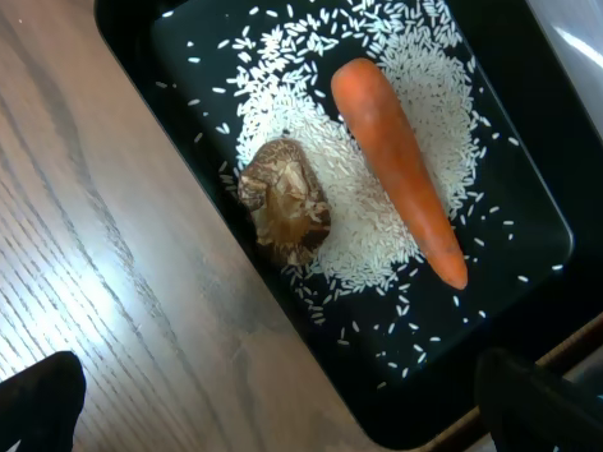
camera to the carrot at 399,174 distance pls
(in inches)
8.7 in

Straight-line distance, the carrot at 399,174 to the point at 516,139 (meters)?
0.091 m

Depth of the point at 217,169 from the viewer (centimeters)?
22.4 cm

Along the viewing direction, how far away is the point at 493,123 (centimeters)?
25.4 cm

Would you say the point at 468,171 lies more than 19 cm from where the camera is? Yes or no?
yes

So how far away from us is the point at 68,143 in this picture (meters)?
0.212 m

